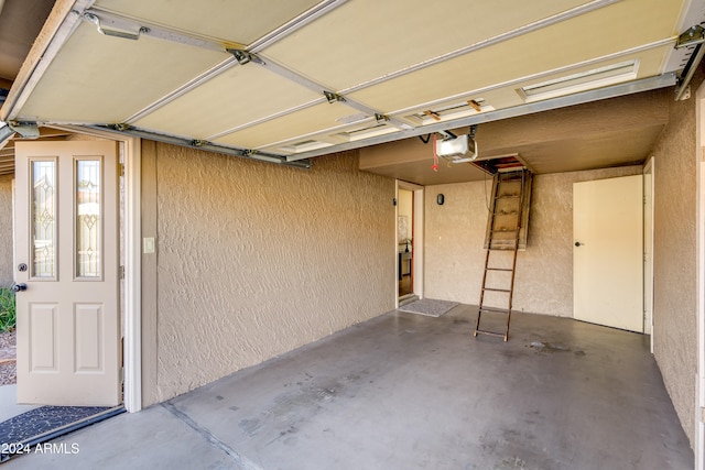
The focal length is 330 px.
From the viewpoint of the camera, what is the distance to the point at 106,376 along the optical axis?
2545 mm

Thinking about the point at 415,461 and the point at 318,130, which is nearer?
the point at 415,461

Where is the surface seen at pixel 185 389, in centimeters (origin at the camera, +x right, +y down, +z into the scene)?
(-140, 130, 280)

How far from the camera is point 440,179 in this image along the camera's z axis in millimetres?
5559

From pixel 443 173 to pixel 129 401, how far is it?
450cm

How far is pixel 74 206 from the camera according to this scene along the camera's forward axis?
2566mm

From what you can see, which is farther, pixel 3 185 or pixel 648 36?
pixel 3 185

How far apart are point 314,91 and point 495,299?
4.97 m

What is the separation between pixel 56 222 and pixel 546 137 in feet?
13.8

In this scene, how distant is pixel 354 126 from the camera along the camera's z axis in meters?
2.34

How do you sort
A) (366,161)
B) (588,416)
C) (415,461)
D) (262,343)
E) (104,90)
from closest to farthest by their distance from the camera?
(104,90)
(415,461)
(588,416)
(262,343)
(366,161)

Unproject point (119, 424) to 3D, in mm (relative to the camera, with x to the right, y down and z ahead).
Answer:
(-1635, 1330, 2336)

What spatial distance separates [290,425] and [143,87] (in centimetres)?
222

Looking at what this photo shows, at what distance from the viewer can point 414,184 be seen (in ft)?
20.0

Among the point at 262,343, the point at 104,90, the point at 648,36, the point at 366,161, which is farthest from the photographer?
the point at 366,161

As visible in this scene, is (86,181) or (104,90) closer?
(104,90)

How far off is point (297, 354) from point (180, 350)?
1.24 m

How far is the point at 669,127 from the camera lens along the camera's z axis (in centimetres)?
262

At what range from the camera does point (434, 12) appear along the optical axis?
1144 mm

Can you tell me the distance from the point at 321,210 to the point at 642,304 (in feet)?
13.8

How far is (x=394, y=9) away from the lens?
3.70ft

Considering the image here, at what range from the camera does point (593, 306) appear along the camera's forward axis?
4.61 meters

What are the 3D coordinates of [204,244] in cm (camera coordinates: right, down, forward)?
(-130, 9, 293)
